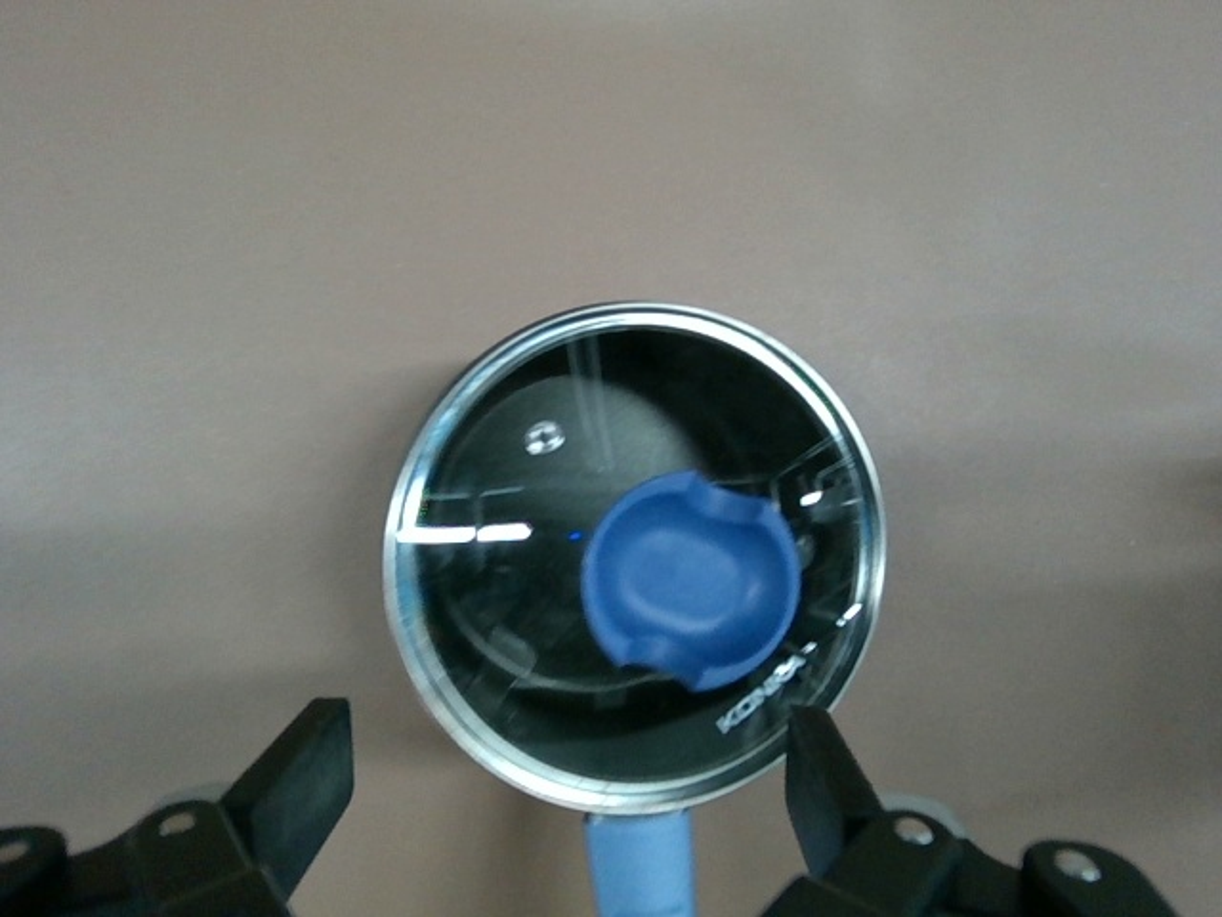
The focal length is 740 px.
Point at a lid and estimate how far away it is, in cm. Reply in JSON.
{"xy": [497, 554], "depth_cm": 30.3}
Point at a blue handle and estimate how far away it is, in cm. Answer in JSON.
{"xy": [642, 864], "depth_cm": 25.6}
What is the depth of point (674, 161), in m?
0.340
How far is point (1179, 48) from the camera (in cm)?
39.5
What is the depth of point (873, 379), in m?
0.359
